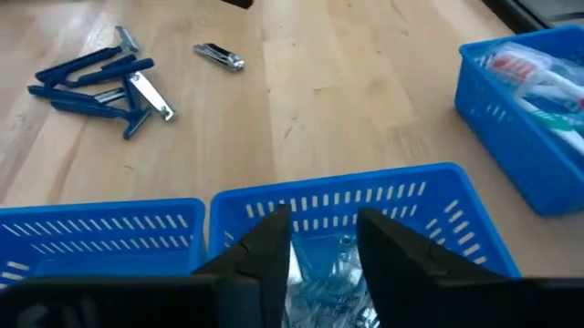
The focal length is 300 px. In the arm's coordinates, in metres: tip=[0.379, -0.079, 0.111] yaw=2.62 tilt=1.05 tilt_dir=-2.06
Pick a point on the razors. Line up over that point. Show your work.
Razors: pixel (92, 80)
Spot straight below the gripper: (319, 294)
Gap right in the picture: about -0.244 m
Gap up in the picture: about 0.228 m
Picture right, in the arm's axes = (cos(yaw), sin(yaw)) = (cos(2.62), sin(2.62)) = (-0.867, 0.498)
Picture up, in the arm's axes = (-sin(yaw), cos(yaw)) = (-0.498, -0.867)
Move = gap right * picture right + gap up * picture up = -0.244 * (-0.867, 0.498) + 0.228 * (-0.498, -0.867) = (0.098, -0.319) m
Goal = tip + move = (0.379, -0.079) + (0.098, -0.319) = (0.477, -0.398) m
Length of the move = sqrt(0.098^2 + (-0.319)^2) = 0.334 m
Lined up already (within 0.02 m)? 0.334 >= 0.02, so no
